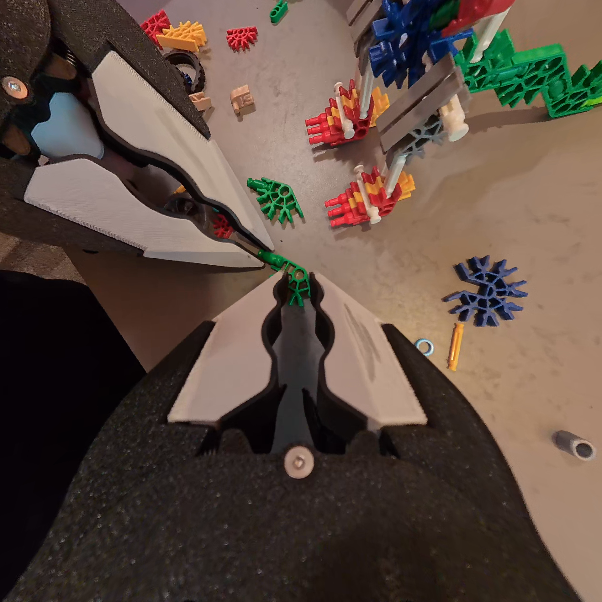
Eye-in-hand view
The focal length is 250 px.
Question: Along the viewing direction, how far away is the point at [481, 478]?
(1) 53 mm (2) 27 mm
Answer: 1

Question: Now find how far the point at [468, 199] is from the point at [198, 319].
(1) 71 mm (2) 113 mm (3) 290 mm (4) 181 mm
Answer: 4

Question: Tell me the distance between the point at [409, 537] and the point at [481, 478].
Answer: 22 mm

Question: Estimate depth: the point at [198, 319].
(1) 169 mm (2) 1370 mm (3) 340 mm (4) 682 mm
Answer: 1

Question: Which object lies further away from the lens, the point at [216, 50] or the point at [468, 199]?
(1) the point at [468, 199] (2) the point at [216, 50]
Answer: 2

